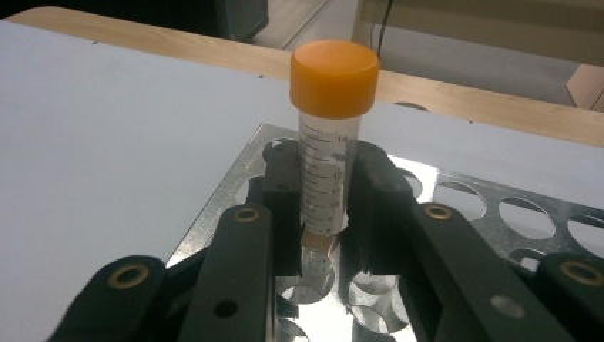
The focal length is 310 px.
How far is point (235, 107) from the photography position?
0.893ft

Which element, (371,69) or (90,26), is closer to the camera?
(371,69)

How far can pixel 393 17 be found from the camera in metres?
1.277

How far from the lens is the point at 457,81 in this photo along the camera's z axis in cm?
166.9

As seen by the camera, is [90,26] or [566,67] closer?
[90,26]

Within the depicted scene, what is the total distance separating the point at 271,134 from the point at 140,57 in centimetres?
26.6

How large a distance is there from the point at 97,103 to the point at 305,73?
276 millimetres

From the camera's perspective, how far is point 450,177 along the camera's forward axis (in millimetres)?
124

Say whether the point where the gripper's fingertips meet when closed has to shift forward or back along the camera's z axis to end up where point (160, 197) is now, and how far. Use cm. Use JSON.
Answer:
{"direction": "forward", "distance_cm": 8.9}

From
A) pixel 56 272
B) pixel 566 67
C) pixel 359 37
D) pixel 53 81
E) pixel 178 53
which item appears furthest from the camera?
pixel 566 67

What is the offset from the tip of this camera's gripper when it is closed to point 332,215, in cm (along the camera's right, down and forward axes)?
(0.0, 0.6, -2.6)

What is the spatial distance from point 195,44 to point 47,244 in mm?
294

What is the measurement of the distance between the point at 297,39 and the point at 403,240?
2.074 metres

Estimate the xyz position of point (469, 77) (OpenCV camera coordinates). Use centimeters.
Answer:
(93.2, -51.9, 171.3)

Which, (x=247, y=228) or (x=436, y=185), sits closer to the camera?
(x=247, y=228)

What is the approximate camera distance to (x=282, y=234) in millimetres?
74

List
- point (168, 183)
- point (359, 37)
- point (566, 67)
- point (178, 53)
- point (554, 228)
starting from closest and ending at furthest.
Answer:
point (554, 228) → point (168, 183) → point (178, 53) → point (359, 37) → point (566, 67)

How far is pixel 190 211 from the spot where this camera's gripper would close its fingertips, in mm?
116

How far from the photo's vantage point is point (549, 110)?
1.073 ft

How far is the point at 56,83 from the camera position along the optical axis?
0.935 ft

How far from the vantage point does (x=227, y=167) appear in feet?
0.732

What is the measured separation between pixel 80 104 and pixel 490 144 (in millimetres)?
349

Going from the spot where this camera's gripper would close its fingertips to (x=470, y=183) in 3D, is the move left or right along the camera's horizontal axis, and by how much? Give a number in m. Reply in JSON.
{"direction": "right", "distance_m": 0.058}

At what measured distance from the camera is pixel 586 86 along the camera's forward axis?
1540mm

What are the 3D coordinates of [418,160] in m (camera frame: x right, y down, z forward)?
(0.088, -0.008, 0.235)

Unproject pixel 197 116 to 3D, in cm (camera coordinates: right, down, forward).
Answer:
(-8.8, -4.6, 26.2)

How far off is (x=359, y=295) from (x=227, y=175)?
65 mm
